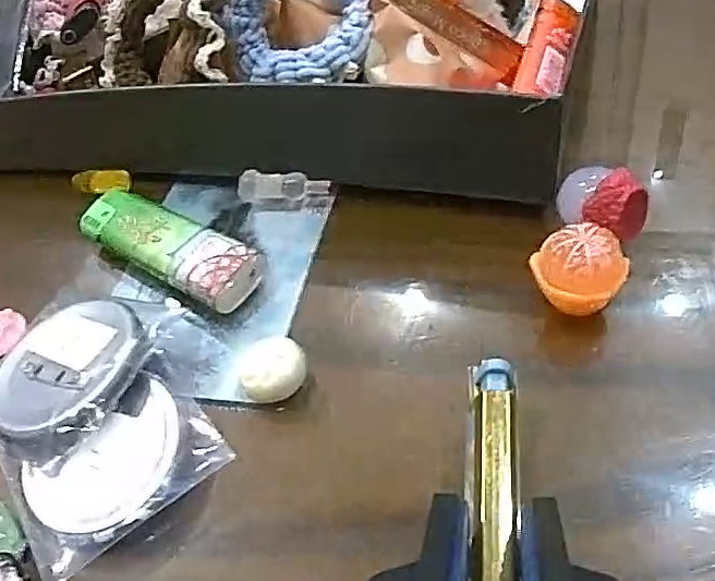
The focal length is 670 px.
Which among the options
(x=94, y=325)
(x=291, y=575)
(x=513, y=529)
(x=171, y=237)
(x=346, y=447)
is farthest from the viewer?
(x=171, y=237)

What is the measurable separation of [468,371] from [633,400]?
45mm

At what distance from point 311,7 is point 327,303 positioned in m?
0.115

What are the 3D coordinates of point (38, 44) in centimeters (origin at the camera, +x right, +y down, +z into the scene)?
(-15.2, -11.3, 27.2)

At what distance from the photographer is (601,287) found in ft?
0.552

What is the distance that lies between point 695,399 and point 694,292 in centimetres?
3.9

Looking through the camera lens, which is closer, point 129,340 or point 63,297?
point 129,340

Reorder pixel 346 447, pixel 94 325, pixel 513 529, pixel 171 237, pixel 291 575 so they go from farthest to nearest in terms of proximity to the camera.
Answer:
pixel 171 237 → pixel 94 325 → pixel 346 447 → pixel 291 575 → pixel 513 529

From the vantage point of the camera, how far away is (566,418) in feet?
0.534

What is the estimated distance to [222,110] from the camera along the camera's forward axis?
223mm

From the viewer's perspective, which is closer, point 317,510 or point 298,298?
point 317,510

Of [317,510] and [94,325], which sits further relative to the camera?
[94,325]

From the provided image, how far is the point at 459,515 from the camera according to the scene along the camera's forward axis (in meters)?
0.107

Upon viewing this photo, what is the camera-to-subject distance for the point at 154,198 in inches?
10.14

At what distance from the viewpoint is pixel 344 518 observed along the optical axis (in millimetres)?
155

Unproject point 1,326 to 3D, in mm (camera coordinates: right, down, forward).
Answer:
(-128, 10, 216)

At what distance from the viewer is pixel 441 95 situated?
191mm

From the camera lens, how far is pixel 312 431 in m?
0.174

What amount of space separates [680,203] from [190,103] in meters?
0.174

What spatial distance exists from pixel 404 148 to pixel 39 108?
15.9 centimetres

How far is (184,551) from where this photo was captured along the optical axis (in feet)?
0.512

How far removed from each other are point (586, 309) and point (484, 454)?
0.063m

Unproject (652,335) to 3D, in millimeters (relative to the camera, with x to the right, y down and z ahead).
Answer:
(82, 12, 175)
